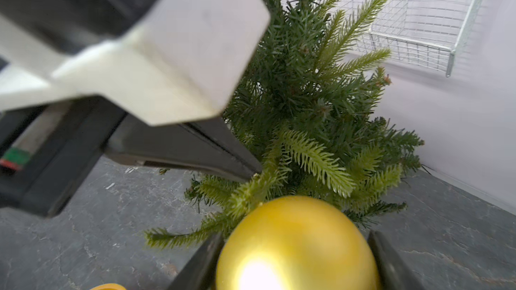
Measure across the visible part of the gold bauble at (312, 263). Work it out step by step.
Physical size ≈ 5.1 cm
Edges: (217, 263), (375, 263)
Size in pixels = 375 − 217 = 158 px
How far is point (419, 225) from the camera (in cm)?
42.6
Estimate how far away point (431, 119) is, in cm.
48.9
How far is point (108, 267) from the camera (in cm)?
41.0
